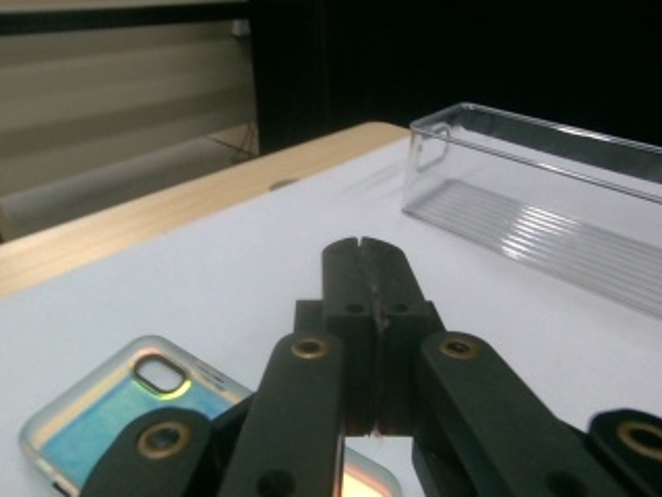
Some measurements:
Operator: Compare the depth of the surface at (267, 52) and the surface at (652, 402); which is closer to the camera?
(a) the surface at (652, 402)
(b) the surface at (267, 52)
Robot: a
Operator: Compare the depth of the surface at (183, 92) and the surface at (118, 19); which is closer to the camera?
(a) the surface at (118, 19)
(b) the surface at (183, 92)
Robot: a
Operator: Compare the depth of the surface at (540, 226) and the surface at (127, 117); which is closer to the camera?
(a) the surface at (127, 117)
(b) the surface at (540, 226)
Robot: b
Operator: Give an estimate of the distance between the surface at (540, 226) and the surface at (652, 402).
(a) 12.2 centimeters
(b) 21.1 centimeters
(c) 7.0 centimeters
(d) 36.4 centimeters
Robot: a
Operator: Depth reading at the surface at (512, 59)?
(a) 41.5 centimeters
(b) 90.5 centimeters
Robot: b
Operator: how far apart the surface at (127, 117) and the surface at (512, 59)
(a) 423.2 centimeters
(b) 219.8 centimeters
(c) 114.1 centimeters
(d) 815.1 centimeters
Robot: c
